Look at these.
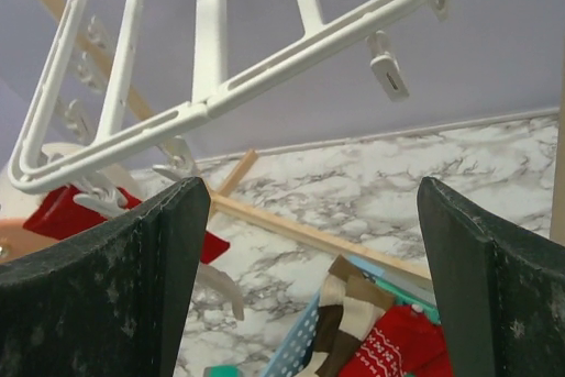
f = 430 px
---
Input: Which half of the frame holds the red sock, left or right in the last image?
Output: right
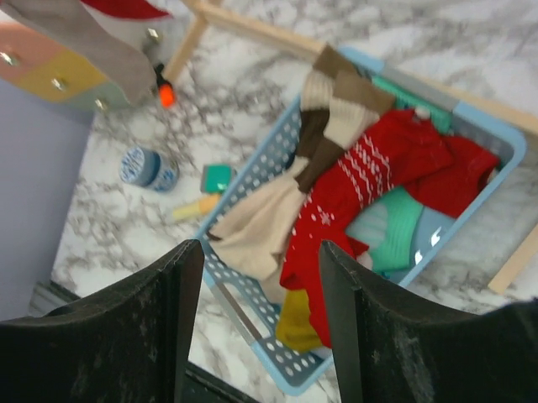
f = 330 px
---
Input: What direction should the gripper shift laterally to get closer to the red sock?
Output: right
